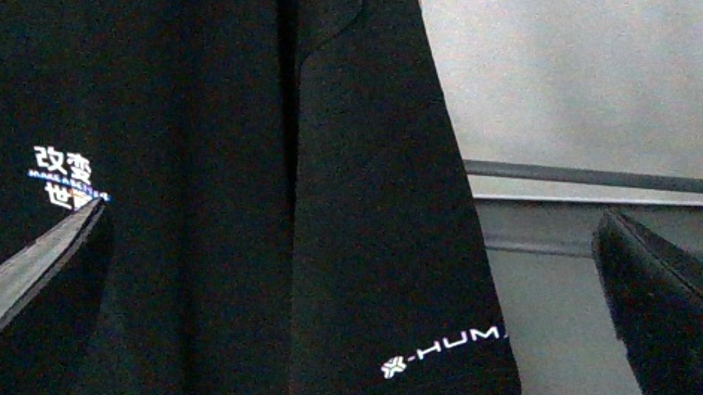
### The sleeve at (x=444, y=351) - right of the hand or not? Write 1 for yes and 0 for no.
1

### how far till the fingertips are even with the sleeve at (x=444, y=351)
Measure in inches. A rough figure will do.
approximately 4 inches

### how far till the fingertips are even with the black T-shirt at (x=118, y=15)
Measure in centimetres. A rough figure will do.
approximately 16 centimetres

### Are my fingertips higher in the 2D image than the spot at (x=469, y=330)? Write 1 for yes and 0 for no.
1

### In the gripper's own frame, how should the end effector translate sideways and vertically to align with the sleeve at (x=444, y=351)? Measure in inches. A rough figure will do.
right 2 inches, down 7 inches

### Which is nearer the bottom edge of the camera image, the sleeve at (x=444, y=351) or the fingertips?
the sleeve at (x=444, y=351)

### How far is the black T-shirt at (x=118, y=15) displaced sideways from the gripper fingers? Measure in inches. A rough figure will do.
left 3 inches

